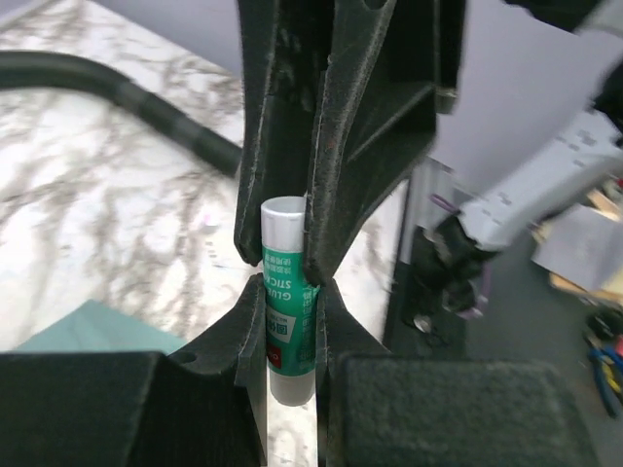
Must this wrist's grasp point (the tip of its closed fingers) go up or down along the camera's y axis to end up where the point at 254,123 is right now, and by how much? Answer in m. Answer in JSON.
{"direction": "up", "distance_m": 0.055}

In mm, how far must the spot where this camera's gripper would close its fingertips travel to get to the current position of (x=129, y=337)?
353

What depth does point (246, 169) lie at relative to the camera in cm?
12.0

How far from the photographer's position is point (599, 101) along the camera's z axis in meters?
0.375

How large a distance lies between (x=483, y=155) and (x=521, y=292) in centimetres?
28.5

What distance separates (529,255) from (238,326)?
2.716 ft

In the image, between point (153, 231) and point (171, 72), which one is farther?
point (171, 72)

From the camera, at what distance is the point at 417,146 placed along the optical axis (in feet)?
0.481

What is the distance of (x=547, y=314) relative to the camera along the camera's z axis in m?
0.708

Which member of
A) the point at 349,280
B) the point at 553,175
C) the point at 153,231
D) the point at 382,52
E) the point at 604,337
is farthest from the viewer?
the point at 604,337

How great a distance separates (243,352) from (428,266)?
0.547 meters

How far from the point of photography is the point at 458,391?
0.103ft

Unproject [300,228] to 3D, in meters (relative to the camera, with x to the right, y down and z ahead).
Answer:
(-0.004, -0.003, 0.115)

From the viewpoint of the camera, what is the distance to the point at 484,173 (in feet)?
2.676

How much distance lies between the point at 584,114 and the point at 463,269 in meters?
0.235

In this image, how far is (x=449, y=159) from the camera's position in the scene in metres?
0.816

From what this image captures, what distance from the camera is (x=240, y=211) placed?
0.399 ft

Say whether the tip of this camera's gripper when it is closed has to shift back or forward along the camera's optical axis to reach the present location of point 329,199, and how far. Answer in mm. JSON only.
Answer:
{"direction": "back", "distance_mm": 38}

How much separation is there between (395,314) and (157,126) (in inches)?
18.12

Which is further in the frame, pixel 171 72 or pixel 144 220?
pixel 171 72

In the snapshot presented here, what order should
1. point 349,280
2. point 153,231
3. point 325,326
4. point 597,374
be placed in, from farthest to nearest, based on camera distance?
point 597,374, point 349,280, point 153,231, point 325,326

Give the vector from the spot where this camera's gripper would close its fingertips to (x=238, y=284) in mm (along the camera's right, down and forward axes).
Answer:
(-96, 43, 360)

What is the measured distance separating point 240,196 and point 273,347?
0.057 meters

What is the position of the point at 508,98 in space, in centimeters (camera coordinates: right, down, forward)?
(35.1, -25.3, 68.5)

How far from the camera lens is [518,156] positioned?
2.504ft

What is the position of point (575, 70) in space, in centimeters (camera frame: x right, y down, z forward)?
(42.9, -27.6, 62.0)

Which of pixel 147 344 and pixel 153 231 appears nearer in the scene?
pixel 147 344
